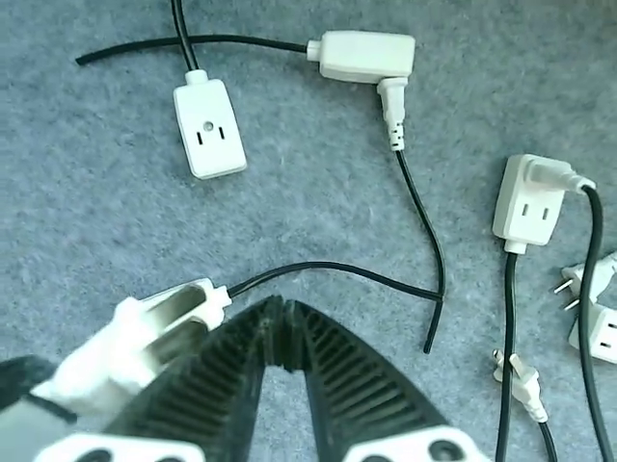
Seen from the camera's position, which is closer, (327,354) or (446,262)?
(327,354)

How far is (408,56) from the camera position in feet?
0.750

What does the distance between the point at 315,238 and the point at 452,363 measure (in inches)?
4.41

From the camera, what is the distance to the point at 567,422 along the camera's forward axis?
0.266 metres

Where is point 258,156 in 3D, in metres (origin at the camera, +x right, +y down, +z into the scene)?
(-0.033, -0.044, 0.255)

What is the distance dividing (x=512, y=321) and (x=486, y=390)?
0.045 m

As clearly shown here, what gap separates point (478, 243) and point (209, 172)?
0.161 meters

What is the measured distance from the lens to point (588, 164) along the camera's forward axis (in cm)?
25.9

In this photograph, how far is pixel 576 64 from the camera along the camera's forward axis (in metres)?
0.257

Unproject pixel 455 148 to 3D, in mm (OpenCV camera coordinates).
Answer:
(83, -49, 257)

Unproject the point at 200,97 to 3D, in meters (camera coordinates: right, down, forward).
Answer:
(-0.061, -0.071, 0.231)

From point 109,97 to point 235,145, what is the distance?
0.085m

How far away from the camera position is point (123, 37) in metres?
0.251

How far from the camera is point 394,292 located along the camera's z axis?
0.260 m

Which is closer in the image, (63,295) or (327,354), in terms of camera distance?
(327,354)

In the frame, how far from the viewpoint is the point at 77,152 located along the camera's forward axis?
0.828 feet

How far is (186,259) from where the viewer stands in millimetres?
256

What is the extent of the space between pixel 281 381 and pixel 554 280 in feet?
0.572

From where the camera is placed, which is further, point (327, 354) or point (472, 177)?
point (472, 177)

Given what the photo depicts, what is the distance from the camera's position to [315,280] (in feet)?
0.848

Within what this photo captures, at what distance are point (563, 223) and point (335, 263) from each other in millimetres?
138
